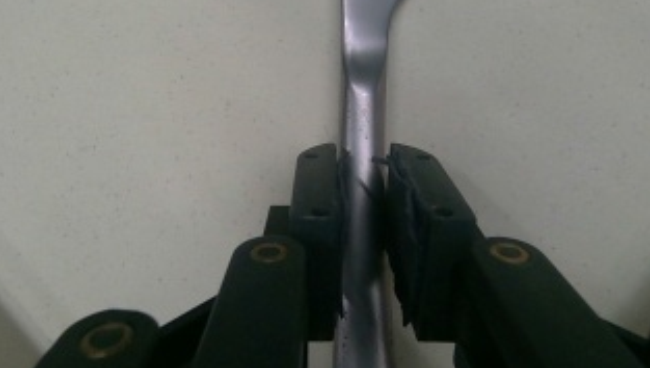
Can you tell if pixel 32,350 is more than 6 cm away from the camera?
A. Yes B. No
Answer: A. Yes
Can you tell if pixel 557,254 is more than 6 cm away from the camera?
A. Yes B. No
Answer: A. Yes
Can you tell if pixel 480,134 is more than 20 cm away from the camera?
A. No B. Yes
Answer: A. No
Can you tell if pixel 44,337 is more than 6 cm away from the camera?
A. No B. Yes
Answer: B. Yes
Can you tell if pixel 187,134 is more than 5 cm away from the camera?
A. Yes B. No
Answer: A. Yes
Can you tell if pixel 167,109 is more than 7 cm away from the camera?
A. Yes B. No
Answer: A. Yes
